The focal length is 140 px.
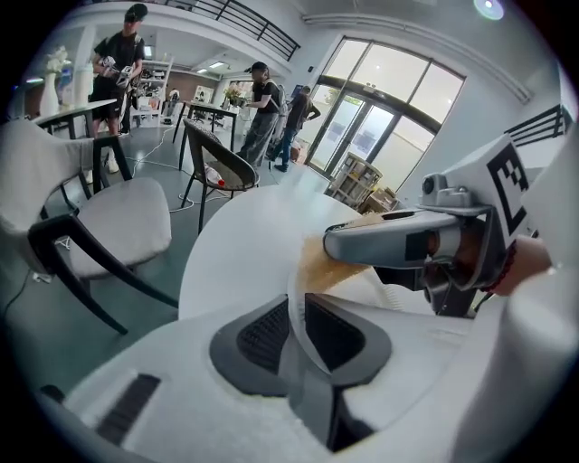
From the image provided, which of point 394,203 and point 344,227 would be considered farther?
point 394,203

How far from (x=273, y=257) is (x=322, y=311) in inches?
3.06

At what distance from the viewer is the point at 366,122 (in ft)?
8.663

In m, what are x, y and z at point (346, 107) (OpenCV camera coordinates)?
(1.387, -3.201, 2.719)

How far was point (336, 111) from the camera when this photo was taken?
9.532 ft

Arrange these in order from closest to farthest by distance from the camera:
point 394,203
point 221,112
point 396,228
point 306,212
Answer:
point 396,228, point 306,212, point 221,112, point 394,203

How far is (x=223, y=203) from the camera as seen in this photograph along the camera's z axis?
114.4 cm

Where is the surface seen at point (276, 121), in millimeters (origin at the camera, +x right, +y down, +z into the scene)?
(-218, -1434, 1529)

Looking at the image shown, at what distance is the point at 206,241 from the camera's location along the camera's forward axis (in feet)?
0.382

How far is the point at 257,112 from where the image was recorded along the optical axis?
1.413 m

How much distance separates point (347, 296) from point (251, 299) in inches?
4.12

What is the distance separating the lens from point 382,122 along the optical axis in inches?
95.63

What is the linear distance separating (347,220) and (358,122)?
154.44 inches

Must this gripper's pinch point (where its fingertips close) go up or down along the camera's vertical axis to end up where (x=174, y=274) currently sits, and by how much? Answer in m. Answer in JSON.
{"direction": "down", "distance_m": 0.200}

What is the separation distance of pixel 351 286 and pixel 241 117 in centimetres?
429.5

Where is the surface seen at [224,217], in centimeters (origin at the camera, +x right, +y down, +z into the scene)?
(-7.9, -1.4, 14.8)

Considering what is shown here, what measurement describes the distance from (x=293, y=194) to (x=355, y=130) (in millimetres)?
3913

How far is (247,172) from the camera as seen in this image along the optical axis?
645mm

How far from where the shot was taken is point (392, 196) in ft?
7.919

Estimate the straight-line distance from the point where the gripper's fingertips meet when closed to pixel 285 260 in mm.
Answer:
45

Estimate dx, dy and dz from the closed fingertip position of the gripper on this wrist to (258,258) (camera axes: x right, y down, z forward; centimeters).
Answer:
(-4.3, -2.4, 2.4)

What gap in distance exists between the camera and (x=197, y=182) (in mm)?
1171

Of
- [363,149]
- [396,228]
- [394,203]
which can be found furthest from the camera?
[363,149]

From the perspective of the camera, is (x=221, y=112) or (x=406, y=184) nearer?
(x=221, y=112)

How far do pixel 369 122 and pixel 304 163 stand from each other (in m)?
2.069

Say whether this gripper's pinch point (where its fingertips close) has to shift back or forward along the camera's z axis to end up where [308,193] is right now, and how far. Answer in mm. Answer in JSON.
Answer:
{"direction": "forward", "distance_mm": 207}

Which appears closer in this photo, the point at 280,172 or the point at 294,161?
the point at 280,172
